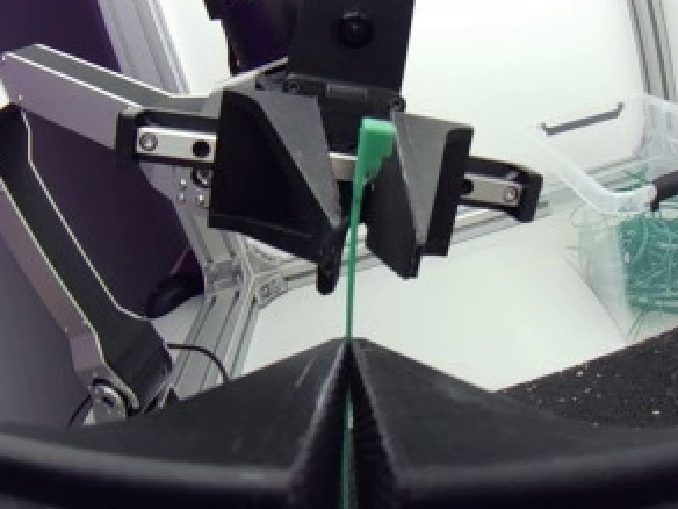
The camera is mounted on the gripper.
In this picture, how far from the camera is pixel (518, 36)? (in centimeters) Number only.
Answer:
69.2
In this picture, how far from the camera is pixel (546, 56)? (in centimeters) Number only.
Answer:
70.2
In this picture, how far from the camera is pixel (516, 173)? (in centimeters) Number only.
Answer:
20.1
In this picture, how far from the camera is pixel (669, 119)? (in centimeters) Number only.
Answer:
52.3
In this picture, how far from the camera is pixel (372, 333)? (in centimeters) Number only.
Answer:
64.1
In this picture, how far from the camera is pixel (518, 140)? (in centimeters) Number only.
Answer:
75.8
